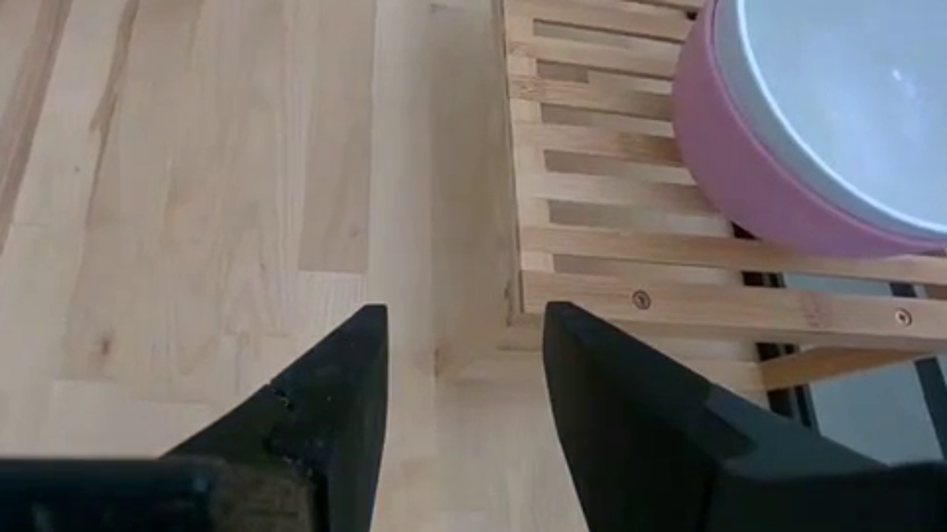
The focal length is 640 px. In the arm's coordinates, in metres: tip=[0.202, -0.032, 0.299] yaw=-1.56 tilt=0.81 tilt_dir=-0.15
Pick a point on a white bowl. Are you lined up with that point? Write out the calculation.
White bowl: pixel (875, 18)
Where the gripper would land, going straight down: (331, 462)
Gap right in the image ≈ 0.225 m
Gap up in the image ≈ 0.180 m
Image right, in the arm's axes = (cos(yaw), sin(yaw)) = (cos(-1.56), sin(-1.56)) = (0.011, -1.000)
Image up, in the arm's axes = (-sin(yaw), cos(yaw)) = (1.000, 0.011)
Move = gap right * image right + gap up * image up = 0.225 * (0.011, -1.000) + 0.180 * (1.000, 0.011) = (0.182, -0.223) m
Goal = tip + move = (0.202, -0.032) + (0.182, -0.223) = (0.384, -0.255) m
Distance to move = sqrt(0.182^2 + (-0.223)^2) = 0.288 m
Lined up (within 0.02 m)? 0.288 >= 0.02, so no
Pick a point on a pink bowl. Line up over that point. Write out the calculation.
Pink bowl: pixel (747, 184)
Where the gripper would land, going straight down: (331, 462)
Gap right in the image ≈ 0.146 m
Gap up in the image ≈ 0.091 m
Image right, in the arm's axes = (cos(yaw), sin(yaw)) = (cos(-1.56), sin(-1.56)) = (0.011, -1.000)
Image up, in the arm's axes = (-sin(yaw), cos(yaw)) = (1.000, 0.011)
Move = gap right * image right + gap up * image up = 0.146 * (0.011, -1.000) + 0.091 * (1.000, 0.011) = (0.093, -0.145) m
Goal = tip + move = (0.202, -0.032) + (0.093, -0.145) = (0.295, -0.177) m
Distance to move = sqrt(0.093^2 + (-0.145)^2) = 0.172 m
Lined up to begin with (within 0.02 m)? 0.172 >= 0.02, so no
